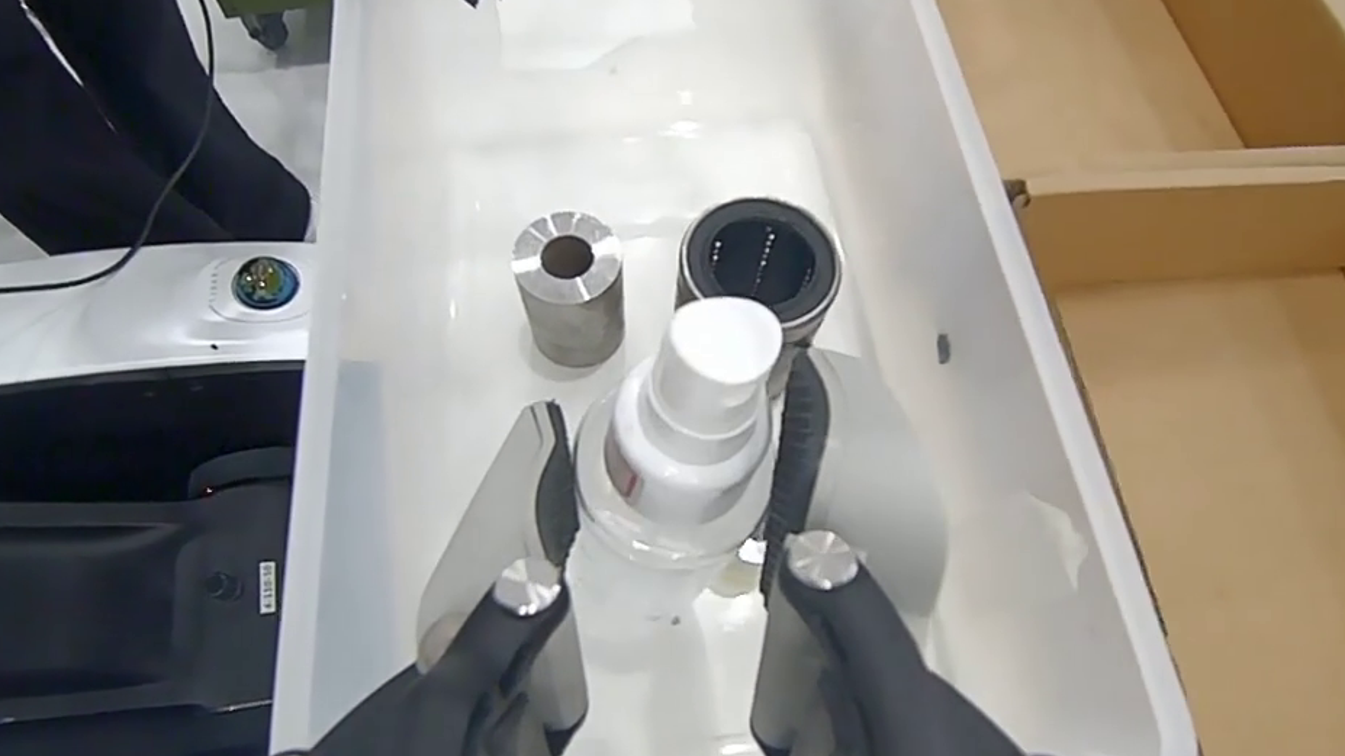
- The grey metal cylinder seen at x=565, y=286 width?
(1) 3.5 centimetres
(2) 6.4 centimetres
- (1) 3.5 centimetres
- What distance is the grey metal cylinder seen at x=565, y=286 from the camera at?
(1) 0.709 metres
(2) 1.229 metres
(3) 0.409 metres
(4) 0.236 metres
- (4) 0.236 metres
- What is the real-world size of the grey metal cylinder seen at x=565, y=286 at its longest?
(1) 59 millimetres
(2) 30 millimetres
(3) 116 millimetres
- (1) 59 millimetres
